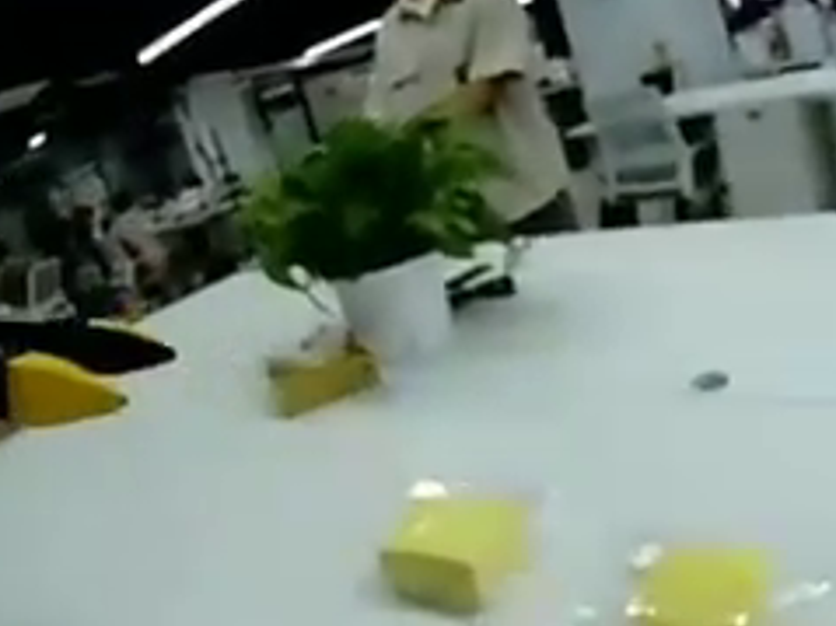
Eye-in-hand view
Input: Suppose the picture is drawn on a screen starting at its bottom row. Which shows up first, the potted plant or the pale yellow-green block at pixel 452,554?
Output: the pale yellow-green block
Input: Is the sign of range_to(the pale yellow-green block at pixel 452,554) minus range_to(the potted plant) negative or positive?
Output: negative
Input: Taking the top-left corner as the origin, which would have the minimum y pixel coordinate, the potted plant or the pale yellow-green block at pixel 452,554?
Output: the potted plant
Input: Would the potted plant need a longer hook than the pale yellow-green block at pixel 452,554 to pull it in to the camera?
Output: yes
